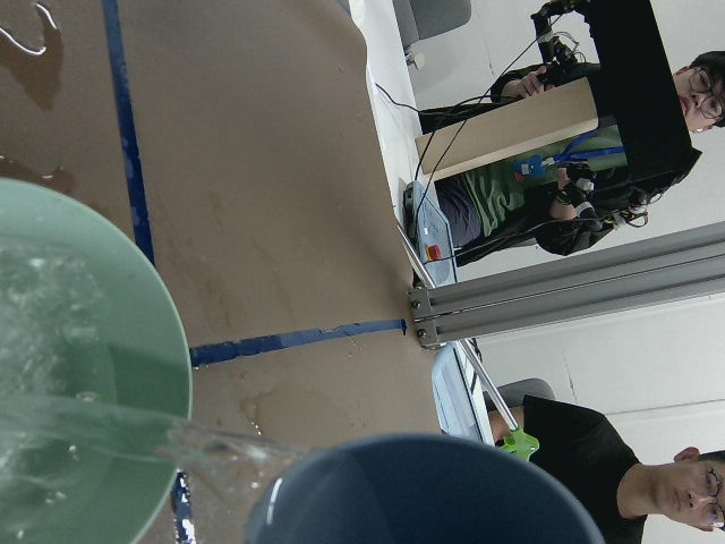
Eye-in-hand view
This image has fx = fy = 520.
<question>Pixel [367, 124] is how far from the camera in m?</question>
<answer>Around 0.617 m.</answer>
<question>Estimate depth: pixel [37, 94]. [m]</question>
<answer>Around 0.221 m.</answer>
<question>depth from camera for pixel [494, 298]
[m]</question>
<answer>Around 0.555 m.</answer>
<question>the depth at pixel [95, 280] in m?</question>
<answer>Around 0.196 m.</answer>
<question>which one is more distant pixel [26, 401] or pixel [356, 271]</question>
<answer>Pixel [356, 271].</answer>
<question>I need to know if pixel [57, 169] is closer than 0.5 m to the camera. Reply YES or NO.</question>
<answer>YES.</answer>
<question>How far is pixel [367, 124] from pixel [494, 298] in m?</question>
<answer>Around 0.251 m.</answer>
